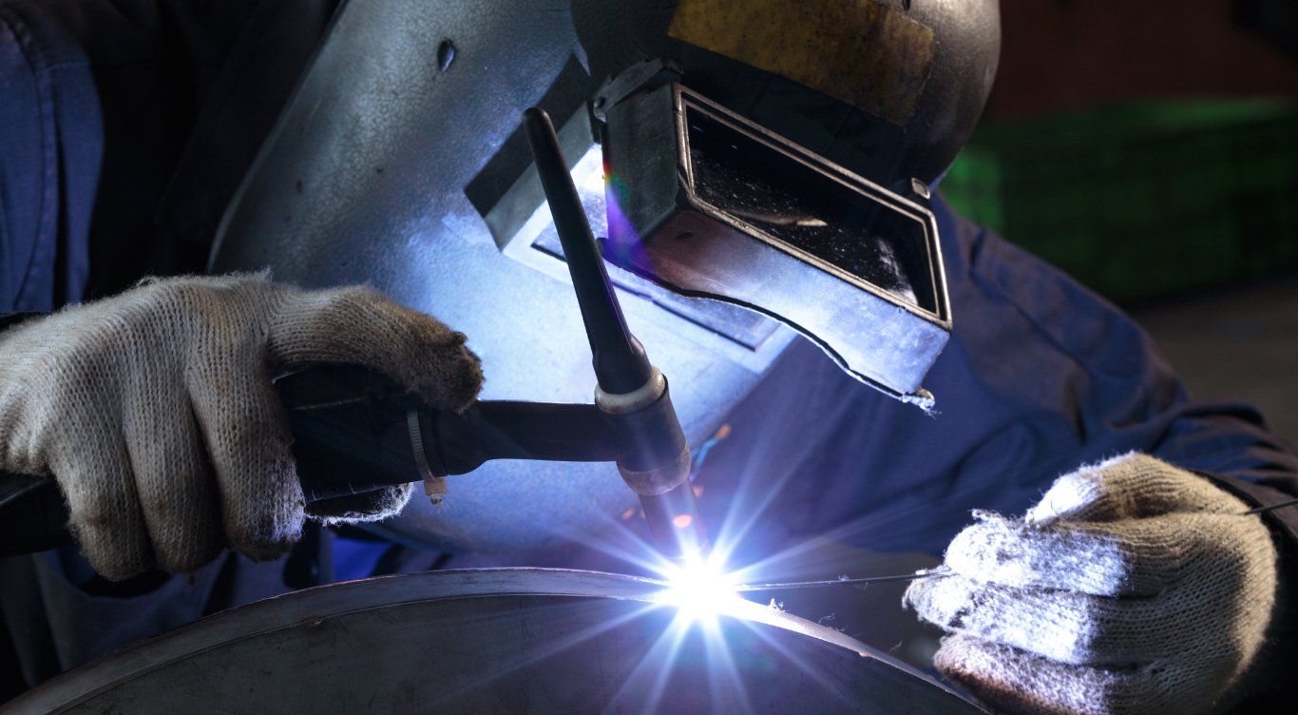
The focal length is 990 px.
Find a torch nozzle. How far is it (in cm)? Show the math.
Location: (677, 525)
Edge pixels: (663, 492), (694, 559)
Size in the image = √((694 − 663)² + (559 − 492)²) = 74 px
True size ≈ 2.3 cm
Depth = focal length × true size ÷ size in the image = 990 × 2.3 ÷ 74 = 30.8 cm
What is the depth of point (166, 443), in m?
0.26
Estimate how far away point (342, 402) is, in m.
0.27
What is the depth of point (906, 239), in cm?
32.2
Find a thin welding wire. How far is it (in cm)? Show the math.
Location: (844, 582)
Edge pixels: (727, 587), (950, 573)
Size in the image = √((950 − 727)² + (587 − 573)²) = 223 px
True size ≈ 8.2 cm
Depth = focal length × true size ÷ size in the image = 990 × 8.2 ÷ 223 = 36.4 cm
